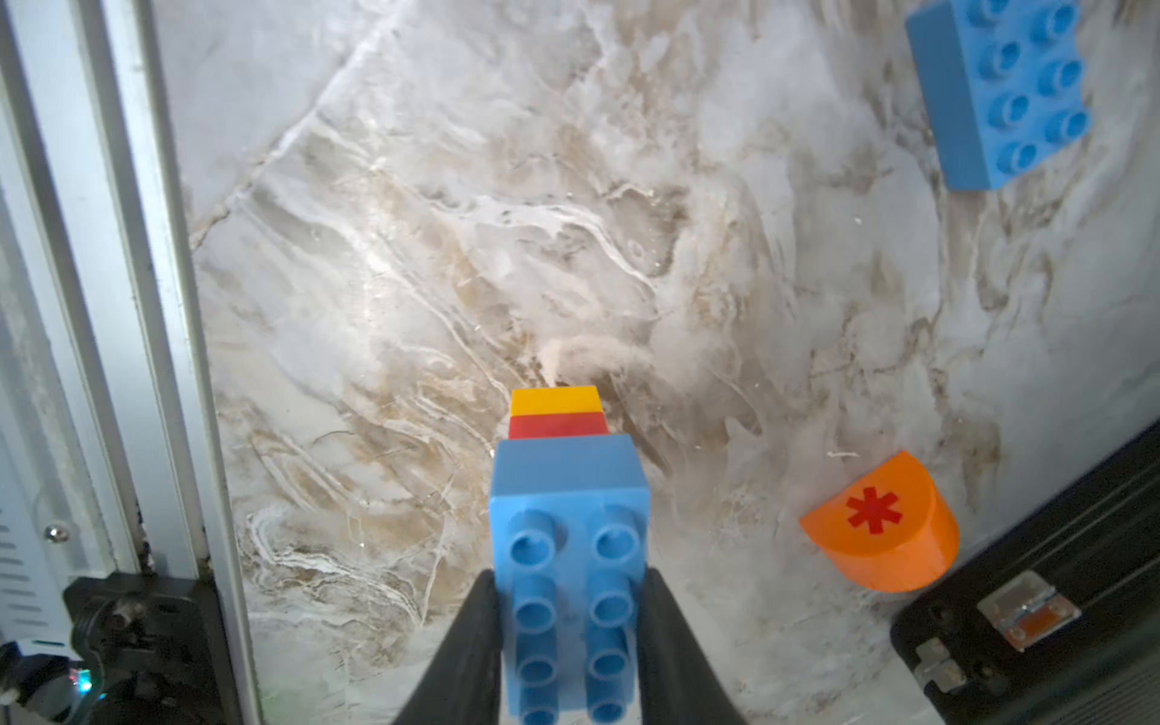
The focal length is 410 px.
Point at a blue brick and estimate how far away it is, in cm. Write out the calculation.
Position in the image: (570, 487)
Edges: (496, 583), (642, 577)
Span in the image = sqrt((642 - 496)**2 + (583 - 577)**2) = 146 px
Actual span ~ 3.0 cm
Distance from the camera = focal length * actual span / span in the image = 410 * 3.0 / 146 = 8.4 cm
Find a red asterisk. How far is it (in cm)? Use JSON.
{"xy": [872, 509], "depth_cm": 20.3}
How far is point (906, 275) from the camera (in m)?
0.178
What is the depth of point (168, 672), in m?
0.227
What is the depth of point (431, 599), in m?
0.238
